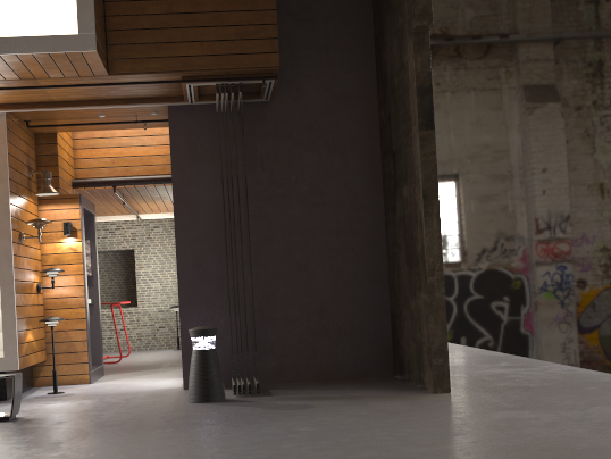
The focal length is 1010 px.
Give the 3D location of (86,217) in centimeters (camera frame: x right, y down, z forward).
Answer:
(-293, -16, 1346)

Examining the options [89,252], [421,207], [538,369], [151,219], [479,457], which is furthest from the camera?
[151,219]

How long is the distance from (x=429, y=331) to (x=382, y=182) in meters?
2.52

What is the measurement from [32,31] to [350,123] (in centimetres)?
342

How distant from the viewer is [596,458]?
5.24m

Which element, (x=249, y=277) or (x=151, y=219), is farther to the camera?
(x=151, y=219)

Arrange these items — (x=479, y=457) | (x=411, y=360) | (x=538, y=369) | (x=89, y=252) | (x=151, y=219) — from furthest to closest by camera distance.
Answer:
(x=151, y=219), (x=89, y=252), (x=538, y=369), (x=411, y=360), (x=479, y=457)

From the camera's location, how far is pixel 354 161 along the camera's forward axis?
10924mm

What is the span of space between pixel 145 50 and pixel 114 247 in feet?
36.0

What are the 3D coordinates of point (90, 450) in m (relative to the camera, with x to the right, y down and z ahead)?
(-1.41, 1.45, 6.52)

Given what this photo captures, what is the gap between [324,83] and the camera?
10948 mm

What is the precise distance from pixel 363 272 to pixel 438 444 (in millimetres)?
4948

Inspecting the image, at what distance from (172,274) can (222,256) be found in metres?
9.47

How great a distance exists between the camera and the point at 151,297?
65.4 ft

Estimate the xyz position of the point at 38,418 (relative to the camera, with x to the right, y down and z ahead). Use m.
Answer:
(-2.31, 1.64, 8.59)

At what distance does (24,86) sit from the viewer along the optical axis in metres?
9.34

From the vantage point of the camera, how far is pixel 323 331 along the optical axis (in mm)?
10763

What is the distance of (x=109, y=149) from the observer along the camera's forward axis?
538 inches

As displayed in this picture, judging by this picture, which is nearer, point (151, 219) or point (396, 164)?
point (396, 164)

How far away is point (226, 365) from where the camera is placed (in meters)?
10.7

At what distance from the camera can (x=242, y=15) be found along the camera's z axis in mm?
9494

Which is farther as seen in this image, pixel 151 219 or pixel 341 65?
pixel 151 219

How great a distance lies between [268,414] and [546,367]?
4059mm
